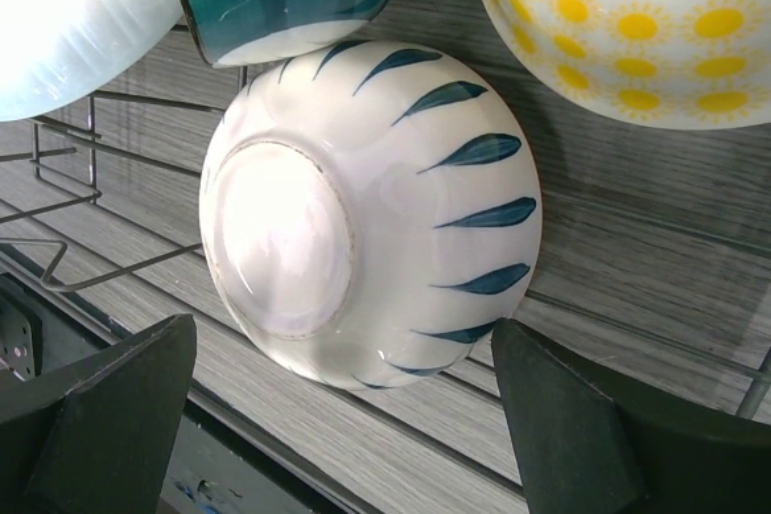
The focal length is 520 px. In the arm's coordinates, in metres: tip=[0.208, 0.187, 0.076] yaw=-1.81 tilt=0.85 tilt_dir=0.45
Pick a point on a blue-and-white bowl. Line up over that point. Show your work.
Blue-and-white bowl: pixel (370, 206)
Spot straight below the gripper: (340, 327)
Gap right in the picture ≈ 0.019 m
Gap up in the picture ≈ 0.039 m
Picture right, in the arm's axes = (cos(yaw), sin(yaw)) = (cos(-1.81), sin(-1.81)) = (-0.237, -0.972)
Picture up, in the arm's axes = (-sin(yaw), cos(yaw)) = (0.972, -0.237)
Move = gap right × picture right + gap up × picture up = 0.019 × (-0.237, -0.972) + 0.039 × (0.972, -0.237) = (0.033, -0.028) m
Target = tip + move = (0.208, 0.187) + (0.033, -0.028) = (0.241, 0.159) m
Length of the move = √(0.033² + (-0.028)²) = 0.043 m
Lined up before the move (within 0.02 m)? 0.043 ≥ 0.02, so no
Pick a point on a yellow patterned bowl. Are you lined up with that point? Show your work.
Yellow patterned bowl: pixel (652, 37)
Spot straight below the gripper: (340, 327)
Gap right in the picture ≈ 0.070 m
Gap up in the picture ≈ 0.072 m
Picture right, in the arm's axes = (cos(yaw), sin(yaw)) = (cos(-1.81), sin(-1.81)) = (-0.237, -0.972)
Picture up, in the arm's axes = (-sin(yaw), cos(yaw)) = (0.972, -0.237)
Move = gap right × picture right + gap up × picture up = 0.070 × (-0.237, -0.972) + 0.072 × (0.972, -0.237) = (0.053, -0.085) m
Target = tip + move = (0.208, 0.187) + (0.053, -0.085) = (0.261, 0.102) m
Length of the move = √(0.053² + (-0.085)²) = 0.100 m
Lined up (within 0.02 m)? 0.100 ≥ 0.02, so no
